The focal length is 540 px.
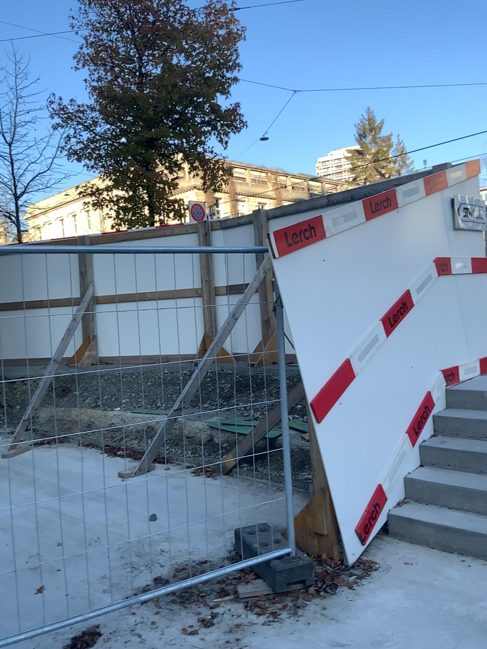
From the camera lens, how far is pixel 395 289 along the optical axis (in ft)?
13.7

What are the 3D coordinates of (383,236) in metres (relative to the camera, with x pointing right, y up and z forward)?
(1.05, 0.61, 4.03)

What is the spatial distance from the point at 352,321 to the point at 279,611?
1.81m

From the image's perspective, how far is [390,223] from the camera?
4.11m

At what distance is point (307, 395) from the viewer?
10.5 feet

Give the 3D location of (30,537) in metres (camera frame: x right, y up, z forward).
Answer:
(-1.58, -1.64, 4.02)

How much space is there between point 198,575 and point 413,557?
1.39 meters

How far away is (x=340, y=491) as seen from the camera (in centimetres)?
344

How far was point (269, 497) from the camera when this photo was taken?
15.3 ft

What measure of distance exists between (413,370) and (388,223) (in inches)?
47.4

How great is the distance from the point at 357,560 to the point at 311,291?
168 cm

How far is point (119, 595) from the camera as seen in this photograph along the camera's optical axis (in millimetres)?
3195

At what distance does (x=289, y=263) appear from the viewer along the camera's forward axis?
10.3 ft

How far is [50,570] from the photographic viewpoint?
3.53m

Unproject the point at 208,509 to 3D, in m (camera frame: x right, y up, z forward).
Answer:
(-0.28, -1.58, 4.43)

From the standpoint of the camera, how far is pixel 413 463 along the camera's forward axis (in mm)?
4062

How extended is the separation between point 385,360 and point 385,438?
575 mm

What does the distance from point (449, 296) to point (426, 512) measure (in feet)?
6.45
